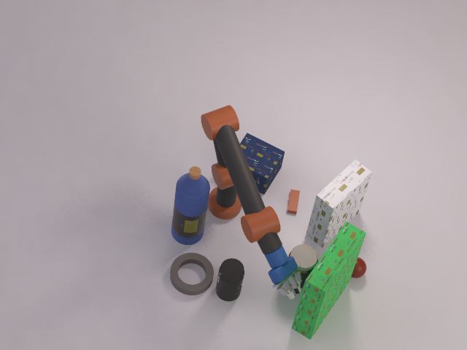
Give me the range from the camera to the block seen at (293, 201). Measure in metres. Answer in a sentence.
The range from the camera to the block seen at (293, 201) is 4.00 meters.
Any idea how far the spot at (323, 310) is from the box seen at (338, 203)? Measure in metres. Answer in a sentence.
The box seen at (338, 203) lies at a distance from the spot at (323, 310) of about 0.28 meters.
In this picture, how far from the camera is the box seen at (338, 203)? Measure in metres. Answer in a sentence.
The camera is separated from the box seen at (338, 203) by 3.78 meters.
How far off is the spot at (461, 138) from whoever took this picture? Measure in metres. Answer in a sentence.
The range from the camera to the spot at (461, 138) is 4.18 meters.
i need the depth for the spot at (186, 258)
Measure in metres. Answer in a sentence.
The distance from the camera to the spot at (186, 258) is 3.87 meters.
